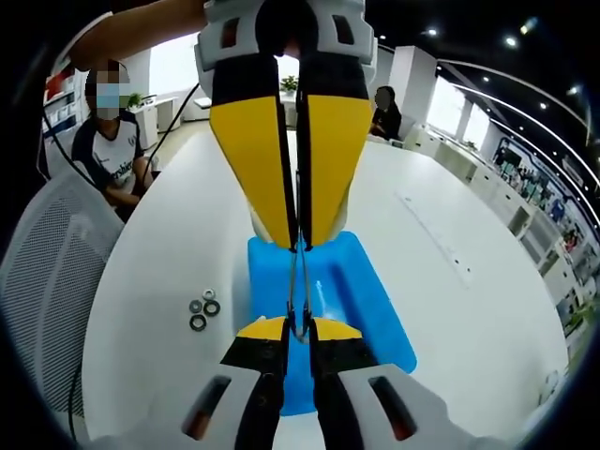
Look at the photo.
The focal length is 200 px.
depth from camera for the container at pixel (361, 300)
1: 52 cm
2: 32 cm
3: 83 cm
4: 20 cm
Answer: 4
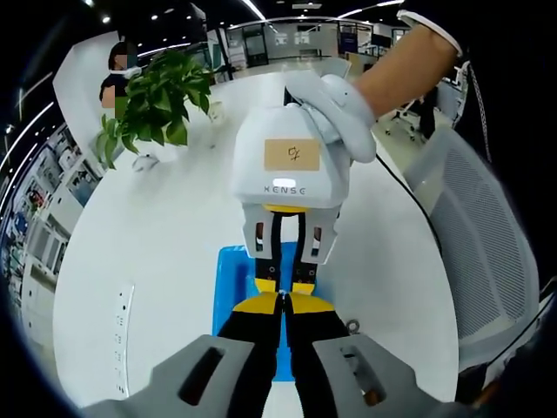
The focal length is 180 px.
depth from camera for the tan label at pixel (292, 154)
1: 4 cm
2: 6 cm
3: 8 cm
4: 13 cm
Answer: 3
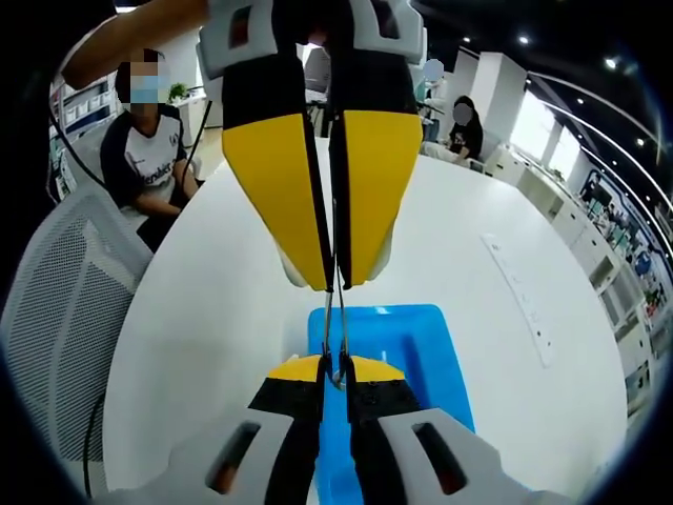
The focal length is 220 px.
depth from camera for the blue container at pixel (421, 347)
1: 9 cm
2: 2 cm
3: 4 cm
4: 20 cm
Answer: 4
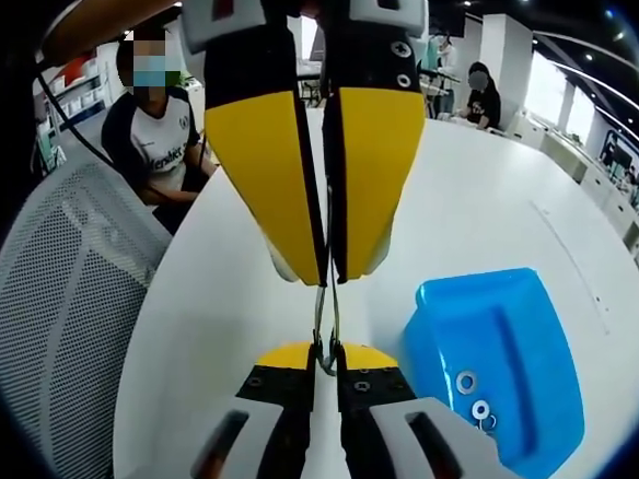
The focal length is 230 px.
depth from camera for the spot at (220, 303)
1: 27 cm
2: 18 cm
Answer: 2
